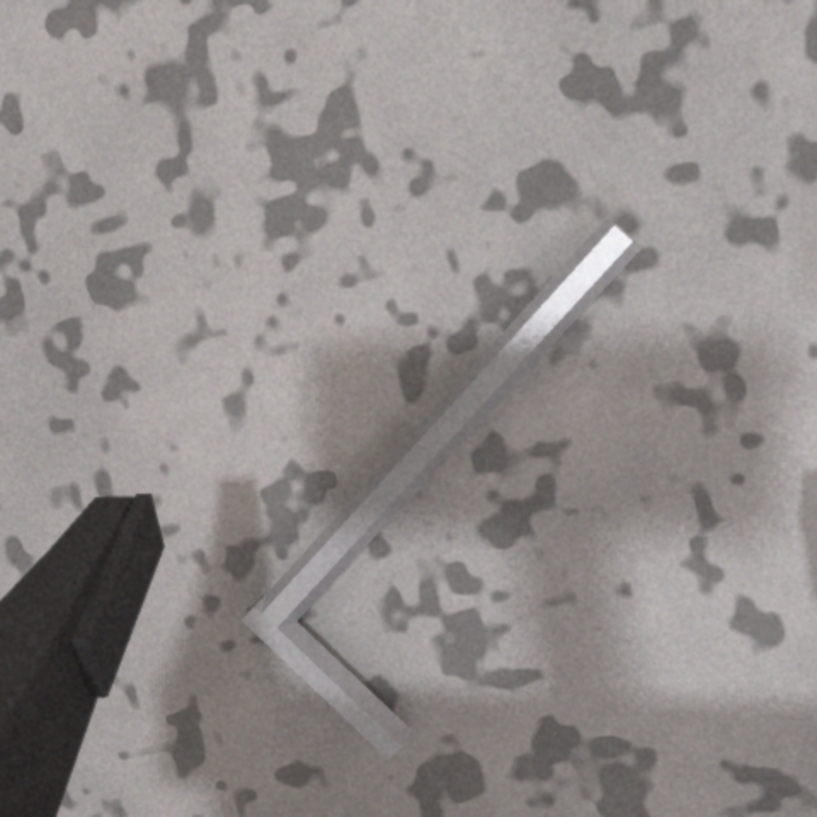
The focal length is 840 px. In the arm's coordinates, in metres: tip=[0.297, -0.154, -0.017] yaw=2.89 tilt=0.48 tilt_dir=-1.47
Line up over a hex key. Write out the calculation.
Hex key: at (414, 472)
Spot straight below the gripper: (527, 463)
Gap right in the image ≈ -0.016 m
Gap up in the image ≈ 0.000 m
Image right, in the arm's axes = (cos(yaw), sin(yaw)) = (cos(2.89), sin(2.89)) = (-0.969, 0.249)
Image up, in the arm's axes = (-sin(yaw), cos(yaw)) = (-0.249, -0.969)
Move = gap right × image right + gap up × image up = -0.016 × (-0.969, 0.249) + 0.000 × (-0.249, -0.969) = (0.016, -0.004) m
New position = tip + move = (0.297, -0.154) + (0.016, -0.004) = (0.313, -0.158) m
Distance to move = √(0.016² + (-0.004)²) = 0.016 m
Lined up already (within 0.02 m)? 0.016 < 0.02, so yes
